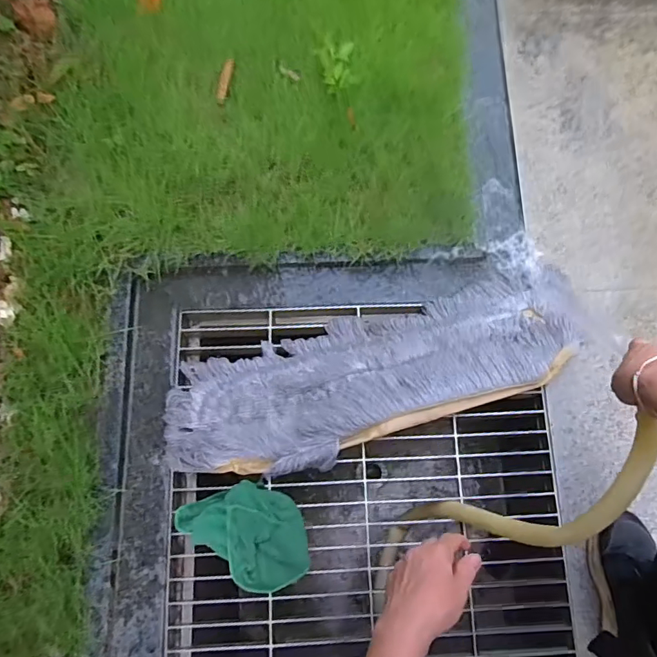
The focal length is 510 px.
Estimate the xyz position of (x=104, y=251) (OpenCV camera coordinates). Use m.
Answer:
(-0.347, -0.110, 0.900)

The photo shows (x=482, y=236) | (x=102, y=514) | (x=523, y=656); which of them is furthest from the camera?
(x=482, y=236)

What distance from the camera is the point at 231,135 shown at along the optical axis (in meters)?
0.928

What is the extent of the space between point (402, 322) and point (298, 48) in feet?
1.616

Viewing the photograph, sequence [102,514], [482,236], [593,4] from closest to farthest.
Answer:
[102,514] < [482,236] < [593,4]

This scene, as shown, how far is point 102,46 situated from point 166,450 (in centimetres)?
65.9

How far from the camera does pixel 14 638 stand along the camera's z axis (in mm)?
683

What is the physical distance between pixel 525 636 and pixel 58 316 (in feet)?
2.778

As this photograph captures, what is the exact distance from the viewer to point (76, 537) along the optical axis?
743 mm

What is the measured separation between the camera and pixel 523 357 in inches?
30.17

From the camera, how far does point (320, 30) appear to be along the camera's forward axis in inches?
38.40

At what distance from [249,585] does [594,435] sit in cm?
56.9

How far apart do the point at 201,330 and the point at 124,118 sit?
1.146ft

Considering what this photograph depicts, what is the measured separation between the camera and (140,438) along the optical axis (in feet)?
2.715

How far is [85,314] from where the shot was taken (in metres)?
0.871

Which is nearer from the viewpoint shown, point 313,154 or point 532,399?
point 532,399

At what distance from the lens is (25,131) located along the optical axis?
962 millimetres

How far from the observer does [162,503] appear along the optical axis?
0.787 metres

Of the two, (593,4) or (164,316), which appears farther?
(593,4)

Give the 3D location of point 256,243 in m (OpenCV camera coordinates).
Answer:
(-0.108, -0.128, 0.894)

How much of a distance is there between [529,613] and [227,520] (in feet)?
1.980

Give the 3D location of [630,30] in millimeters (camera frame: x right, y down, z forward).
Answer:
(578, -550, 1011)
